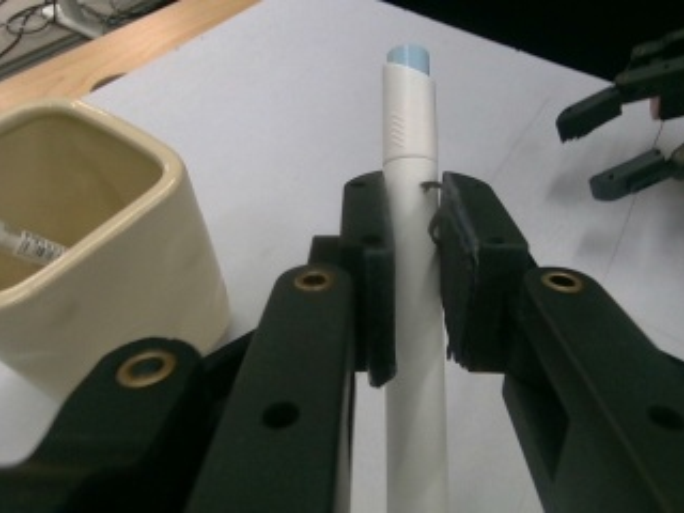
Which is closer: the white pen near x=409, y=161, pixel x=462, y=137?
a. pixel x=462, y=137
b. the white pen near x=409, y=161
b. the white pen near x=409, y=161

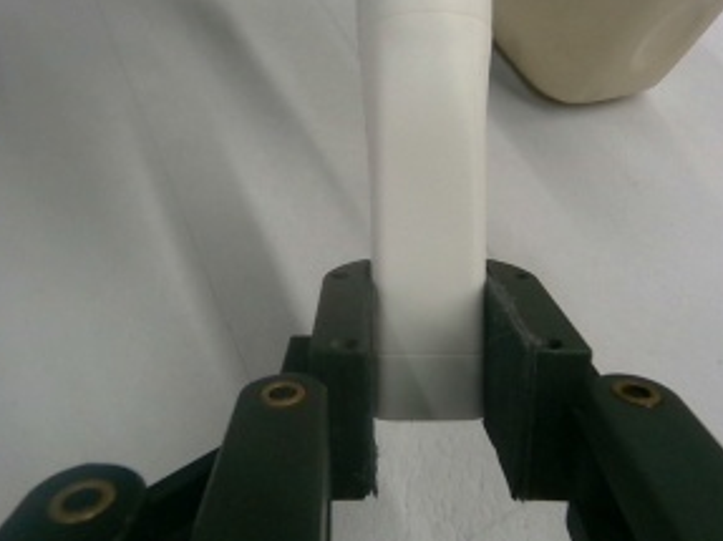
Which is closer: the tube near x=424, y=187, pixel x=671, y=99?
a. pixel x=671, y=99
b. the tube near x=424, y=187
b. the tube near x=424, y=187

